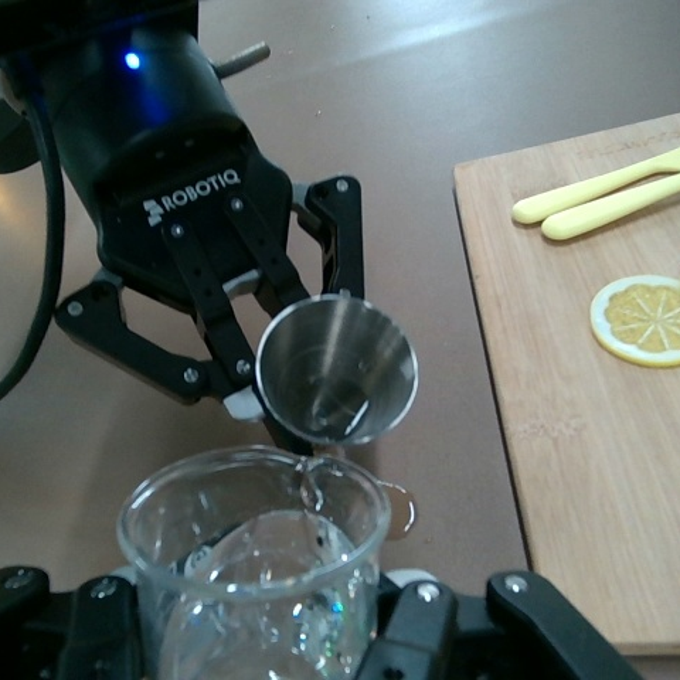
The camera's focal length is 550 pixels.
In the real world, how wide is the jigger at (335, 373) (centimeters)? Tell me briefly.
Probably around 5.1cm.

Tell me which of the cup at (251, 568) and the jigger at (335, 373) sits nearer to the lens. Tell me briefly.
The cup is nearer.

